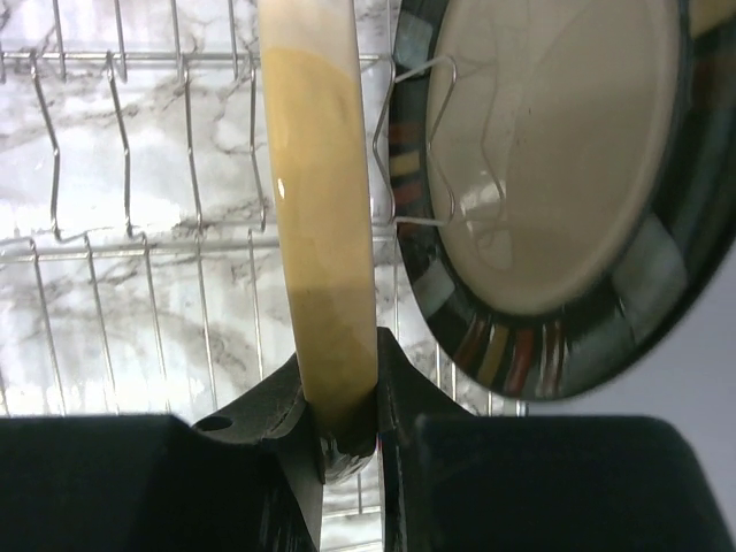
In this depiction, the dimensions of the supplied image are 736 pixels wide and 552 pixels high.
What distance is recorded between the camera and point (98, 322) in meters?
0.292

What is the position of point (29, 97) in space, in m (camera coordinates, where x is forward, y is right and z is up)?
(0.263, -0.202, 0.107)

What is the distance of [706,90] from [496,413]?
0.288 metres

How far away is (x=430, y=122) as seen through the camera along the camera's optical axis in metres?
0.241

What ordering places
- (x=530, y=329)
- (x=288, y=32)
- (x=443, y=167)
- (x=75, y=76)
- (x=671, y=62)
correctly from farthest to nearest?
(x=75, y=76)
(x=443, y=167)
(x=530, y=329)
(x=671, y=62)
(x=288, y=32)

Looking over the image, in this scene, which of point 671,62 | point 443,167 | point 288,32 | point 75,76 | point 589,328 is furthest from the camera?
point 75,76

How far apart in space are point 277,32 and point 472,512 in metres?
0.073

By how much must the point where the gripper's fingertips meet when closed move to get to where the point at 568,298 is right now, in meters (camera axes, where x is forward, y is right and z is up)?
(0.002, 0.072, 0.013)

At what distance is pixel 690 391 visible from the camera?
235 mm

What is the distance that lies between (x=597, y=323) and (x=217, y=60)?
26.0cm

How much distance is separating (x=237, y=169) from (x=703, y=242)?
0.831 ft

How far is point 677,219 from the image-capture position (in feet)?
0.366

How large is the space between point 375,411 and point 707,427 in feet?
0.710

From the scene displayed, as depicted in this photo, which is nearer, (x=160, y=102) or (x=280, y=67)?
(x=280, y=67)

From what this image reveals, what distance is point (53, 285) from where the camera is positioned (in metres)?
0.283

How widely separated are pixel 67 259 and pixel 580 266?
0.293 metres

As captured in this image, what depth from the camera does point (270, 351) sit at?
31.3cm

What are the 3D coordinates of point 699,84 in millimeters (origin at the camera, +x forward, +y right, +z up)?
(104, 77, 45)

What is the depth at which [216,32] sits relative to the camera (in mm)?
273

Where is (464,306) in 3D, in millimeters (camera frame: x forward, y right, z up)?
(220, 45, -14)

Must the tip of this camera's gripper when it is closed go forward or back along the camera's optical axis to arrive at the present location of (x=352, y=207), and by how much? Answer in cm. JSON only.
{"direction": "back", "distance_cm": 6.8}

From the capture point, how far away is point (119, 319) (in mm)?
293

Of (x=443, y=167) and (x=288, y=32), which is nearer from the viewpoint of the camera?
(x=288, y=32)

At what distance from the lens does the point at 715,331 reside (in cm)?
22.1

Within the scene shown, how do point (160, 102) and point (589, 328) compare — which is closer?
point (589, 328)

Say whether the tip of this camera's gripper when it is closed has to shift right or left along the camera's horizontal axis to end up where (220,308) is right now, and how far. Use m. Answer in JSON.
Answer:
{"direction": "left", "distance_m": 0.095}

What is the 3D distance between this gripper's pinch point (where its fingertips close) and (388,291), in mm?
170
